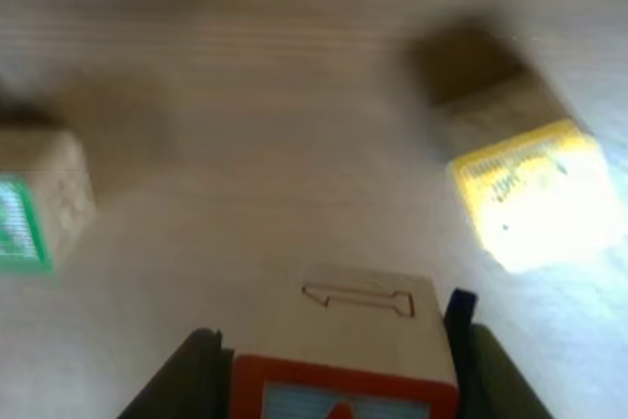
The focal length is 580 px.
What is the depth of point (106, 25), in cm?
16.5
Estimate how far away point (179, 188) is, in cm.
18.9
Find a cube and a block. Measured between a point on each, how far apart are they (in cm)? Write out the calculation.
Cube: at (343, 377), depth ≈ 7.8 cm
Block: at (8, 197), depth ≈ 15.9 cm
Difference across the image ≈ 8.9 cm
Depth difference = 15.9 − 7.8 = 8.1 cm
Straight-line distance = √(difference across the image² + depth difference²) = √(8.9² + 8.1²) = 12.0 cm
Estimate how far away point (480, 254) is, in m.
0.194
